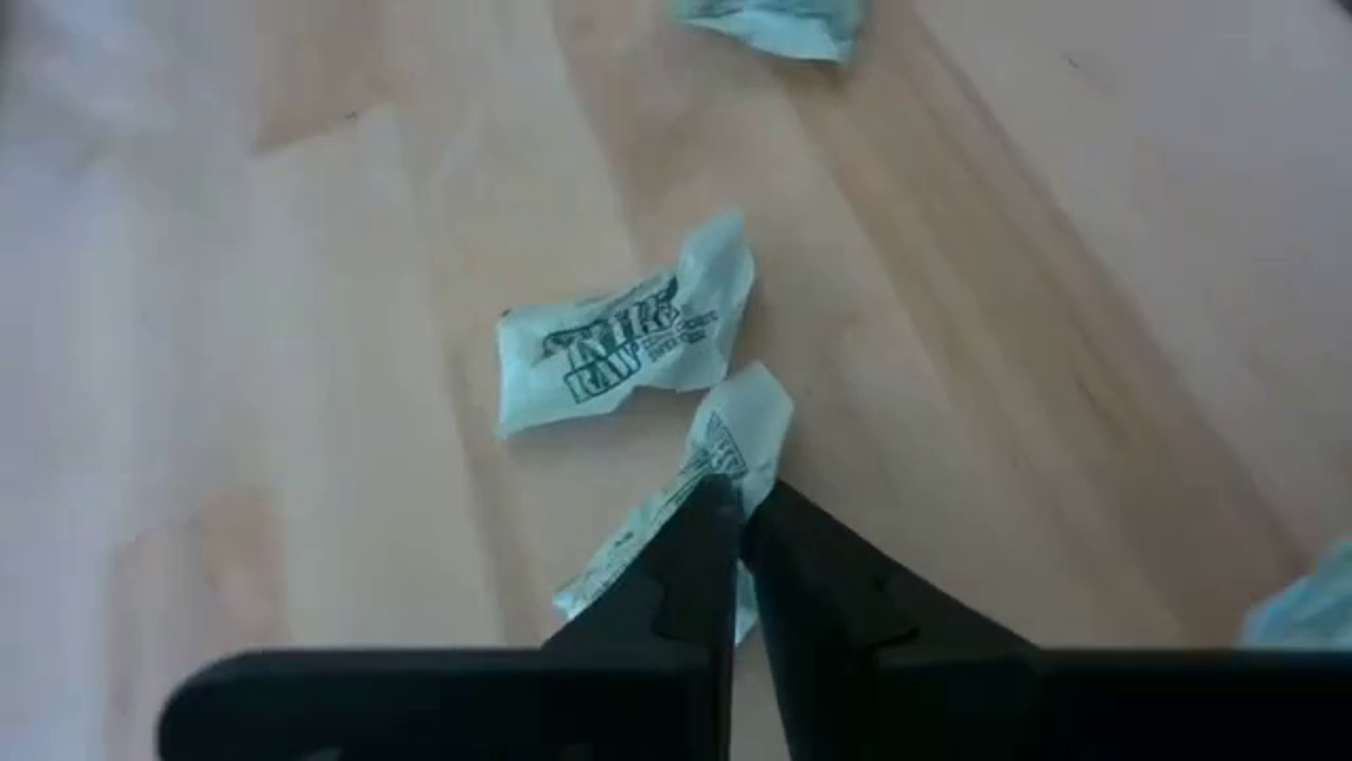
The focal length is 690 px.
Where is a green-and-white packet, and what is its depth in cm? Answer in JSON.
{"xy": [598, 347], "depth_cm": 12.6}
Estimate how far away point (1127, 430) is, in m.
0.111
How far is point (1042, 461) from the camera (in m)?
0.112
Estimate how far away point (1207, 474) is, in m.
0.106
